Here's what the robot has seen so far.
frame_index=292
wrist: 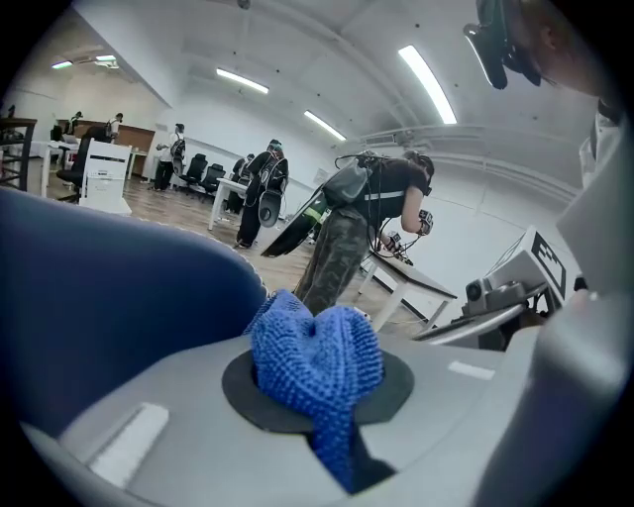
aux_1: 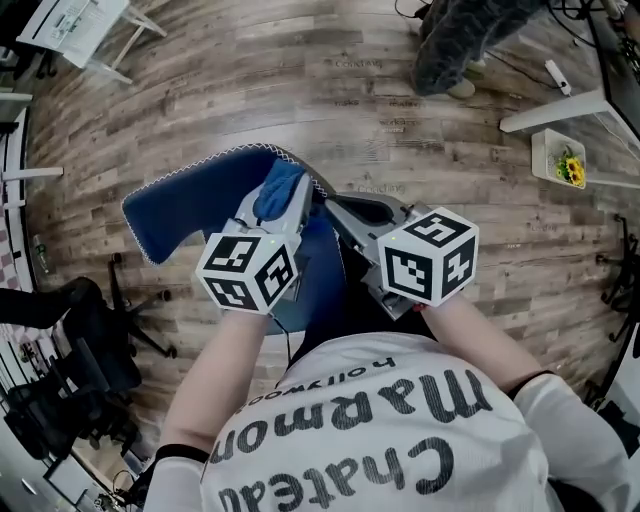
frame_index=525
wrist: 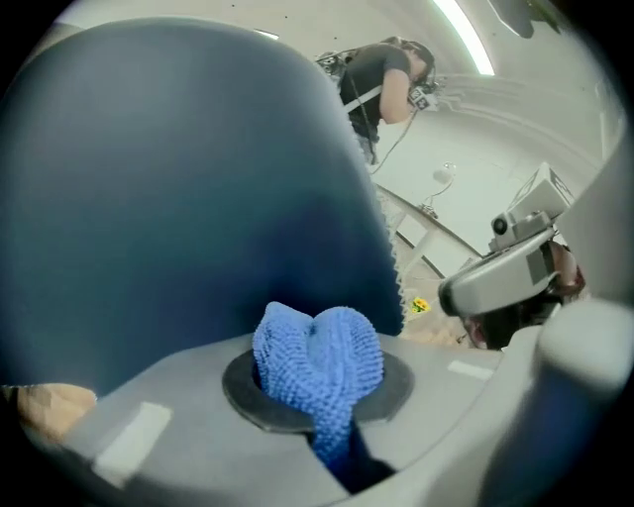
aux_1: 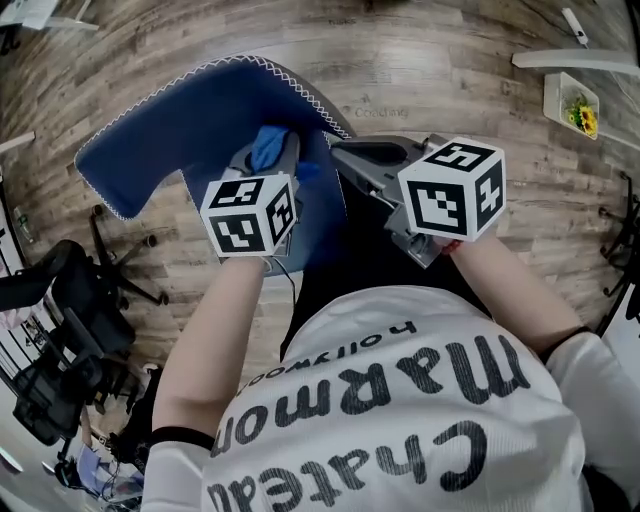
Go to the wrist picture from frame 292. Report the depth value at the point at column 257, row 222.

approximately 6.2 ft

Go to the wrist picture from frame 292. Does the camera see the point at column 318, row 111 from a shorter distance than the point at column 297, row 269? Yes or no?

no

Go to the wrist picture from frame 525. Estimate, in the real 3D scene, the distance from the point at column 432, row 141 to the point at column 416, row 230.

approximately 6.5 ft

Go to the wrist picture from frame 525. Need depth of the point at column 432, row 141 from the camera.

approximately 7.2 ft

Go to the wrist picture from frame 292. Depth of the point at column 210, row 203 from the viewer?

approximately 10.7 ft

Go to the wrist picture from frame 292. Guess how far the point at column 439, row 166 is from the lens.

approximately 7.8 ft

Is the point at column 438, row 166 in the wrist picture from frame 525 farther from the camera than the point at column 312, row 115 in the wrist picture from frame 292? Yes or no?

no

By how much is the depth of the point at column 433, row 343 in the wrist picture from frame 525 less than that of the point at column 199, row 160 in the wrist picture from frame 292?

7.4 ft

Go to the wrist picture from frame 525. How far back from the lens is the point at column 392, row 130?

approximately 9.7 ft

